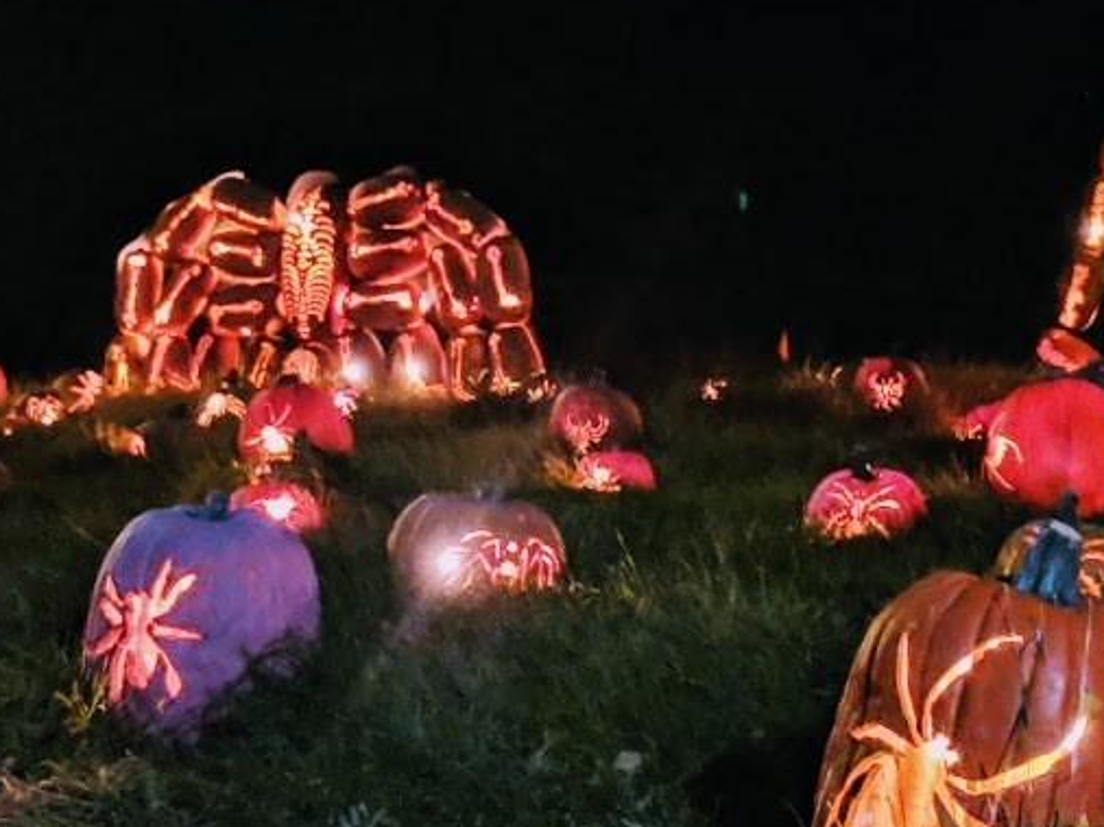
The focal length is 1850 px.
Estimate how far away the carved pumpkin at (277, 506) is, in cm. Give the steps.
Endpoints: (236, 489), (323, 524)
Real size ≈ 34.0 cm
Size in pixels = sqrt((323 - 236)^2 + (524 - 489)^2) = 94 px
Distance = focal length * real size / size in pixels = 1850 * 34.0 / 94 = 669.1 cm
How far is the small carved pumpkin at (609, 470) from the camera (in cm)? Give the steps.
Endpoints: (571, 472), (654, 468)
Real size ≈ 34.3 cm
Size in pixels = sqrt((654 - 571)^2 + (472 - 468)^2) = 83 px
Distance = focal length * real size / size in pixels = 1850 * 34.3 / 83 = 764.5 cm
